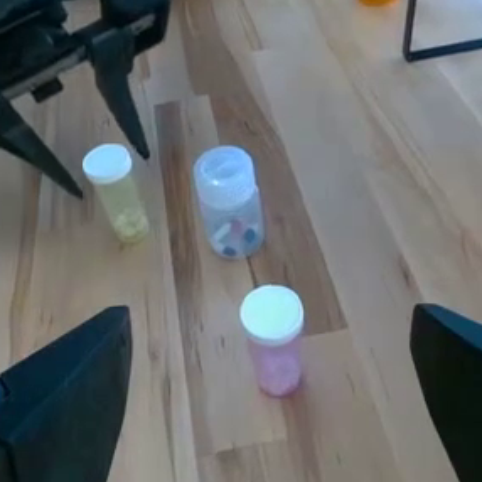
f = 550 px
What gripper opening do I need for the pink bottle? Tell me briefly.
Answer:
Approximately 0.8in.
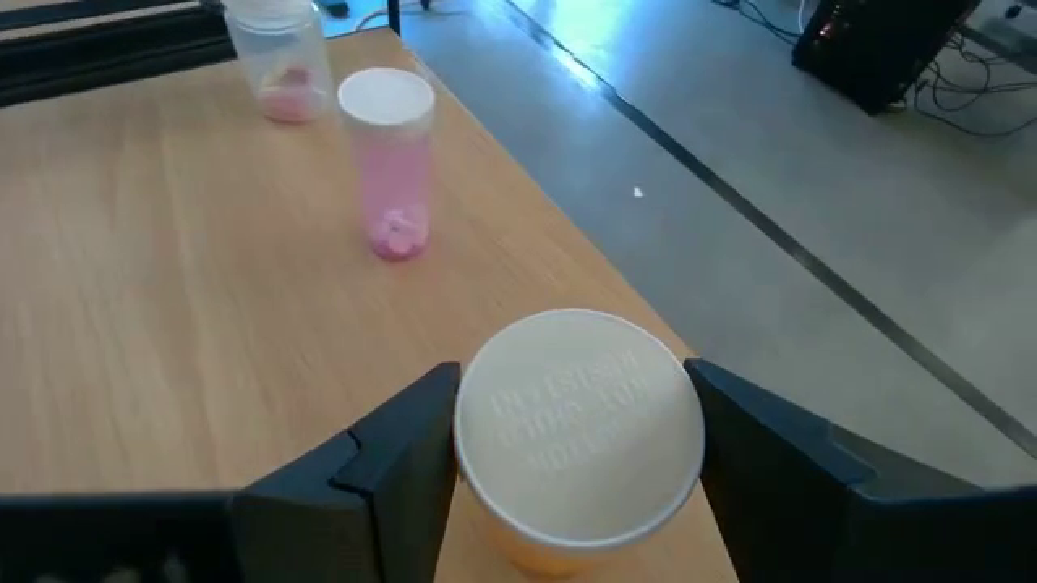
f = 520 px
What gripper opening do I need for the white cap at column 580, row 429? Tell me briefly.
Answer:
Approximately 1.7in.
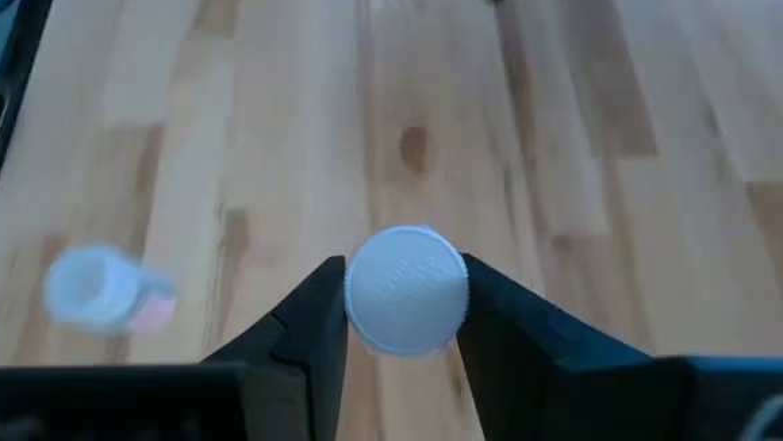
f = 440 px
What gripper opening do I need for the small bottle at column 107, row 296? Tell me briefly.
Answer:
Approximately 1.4in.
